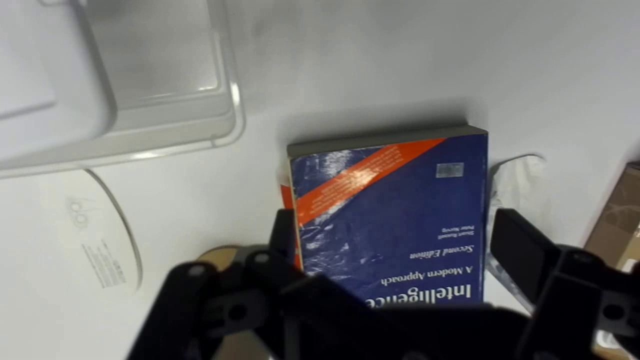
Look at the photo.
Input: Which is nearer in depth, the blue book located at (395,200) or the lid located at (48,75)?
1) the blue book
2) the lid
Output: 2) the lid
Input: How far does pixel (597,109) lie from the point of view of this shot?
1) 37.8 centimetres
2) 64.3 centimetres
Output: 1) 37.8 centimetres
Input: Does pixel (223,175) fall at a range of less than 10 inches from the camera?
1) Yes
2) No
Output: 2) No
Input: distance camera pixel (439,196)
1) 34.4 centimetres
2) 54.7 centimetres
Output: 1) 34.4 centimetres
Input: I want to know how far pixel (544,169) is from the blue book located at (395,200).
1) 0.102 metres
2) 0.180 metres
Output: 2) 0.180 metres
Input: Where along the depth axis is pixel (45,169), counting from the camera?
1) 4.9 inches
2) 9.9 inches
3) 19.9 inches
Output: 2) 9.9 inches
